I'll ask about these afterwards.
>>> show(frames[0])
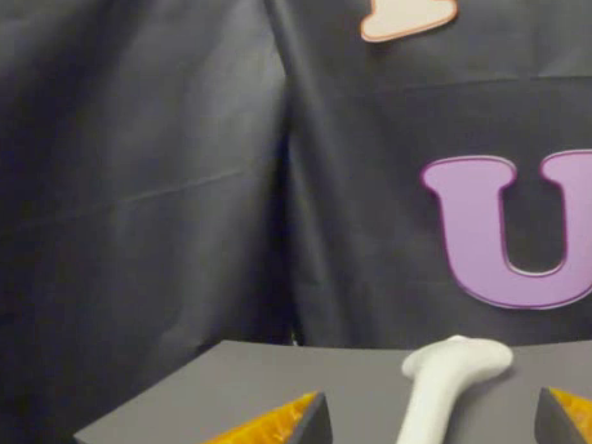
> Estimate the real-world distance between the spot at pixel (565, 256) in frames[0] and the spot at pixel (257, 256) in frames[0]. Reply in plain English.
The direct distance between the spot at pixel (565, 256) in frames[0] and the spot at pixel (257, 256) in frames[0] works out to 481 millimetres.
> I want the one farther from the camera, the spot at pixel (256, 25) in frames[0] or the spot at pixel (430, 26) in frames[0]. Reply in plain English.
As for the spot at pixel (256, 25) in frames[0] and the spot at pixel (430, 26) in frames[0], the farther away is the spot at pixel (256, 25) in frames[0].
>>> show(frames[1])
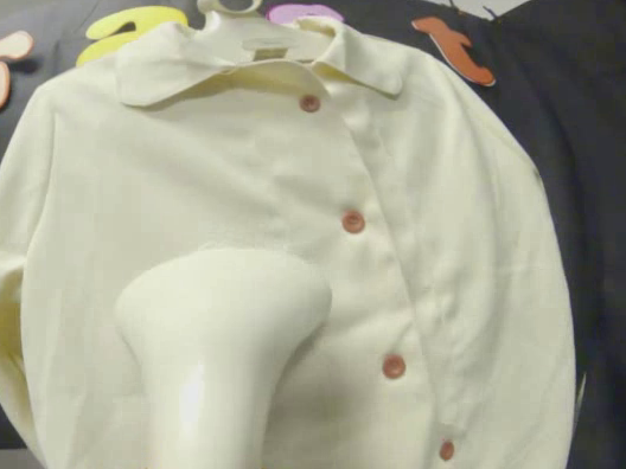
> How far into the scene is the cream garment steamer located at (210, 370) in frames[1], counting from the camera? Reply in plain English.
From the look of it, the cream garment steamer located at (210, 370) in frames[1] is 111 millimetres from the camera.
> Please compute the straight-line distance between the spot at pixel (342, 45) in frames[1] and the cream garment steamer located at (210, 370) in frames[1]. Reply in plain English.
distance from the spot at pixel (342, 45) in frames[1] to the cream garment steamer located at (210, 370) in frames[1] is roughly 293 millimetres
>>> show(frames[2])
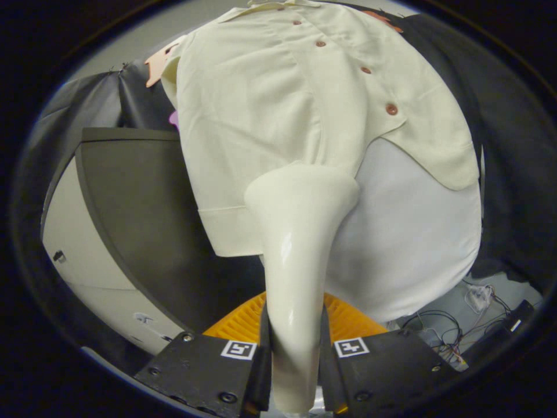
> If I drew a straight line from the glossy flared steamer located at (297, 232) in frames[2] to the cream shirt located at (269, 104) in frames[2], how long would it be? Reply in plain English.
Going straight from the glossy flared steamer located at (297, 232) in frames[2] to the cream shirt located at (269, 104) in frames[2] covers 170 millimetres.
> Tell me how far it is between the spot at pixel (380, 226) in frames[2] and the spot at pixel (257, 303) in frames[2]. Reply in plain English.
As the crow flies, the spot at pixel (380, 226) in frames[2] to the spot at pixel (257, 303) in frames[2] is 169 millimetres.
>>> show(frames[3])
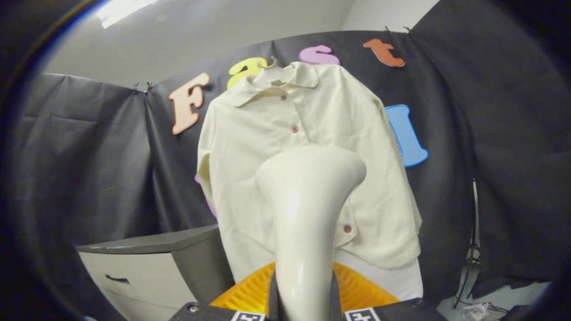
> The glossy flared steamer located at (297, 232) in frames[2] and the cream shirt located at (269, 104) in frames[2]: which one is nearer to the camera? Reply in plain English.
For the glossy flared steamer located at (297, 232) in frames[2] versus the cream shirt located at (269, 104) in frames[2], closer to the camera is the glossy flared steamer.
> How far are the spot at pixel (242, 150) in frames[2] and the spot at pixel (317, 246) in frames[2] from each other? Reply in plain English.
The spot at pixel (242, 150) in frames[2] and the spot at pixel (317, 246) in frames[2] are 147 millimetres apart.
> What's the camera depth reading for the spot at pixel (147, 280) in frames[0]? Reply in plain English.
The distance from the camera to the spot at pixel (147, 280) in frames[0] is 583 millimetres.
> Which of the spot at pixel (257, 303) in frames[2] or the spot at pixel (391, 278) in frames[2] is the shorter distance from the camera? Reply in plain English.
Between the spot at pixel (391, 278) in frames[2] and the spot at pixel (257, 303) in frames[2], the nearer to the camera turns out to be the spot at pixel (257, 303) in frames[2].
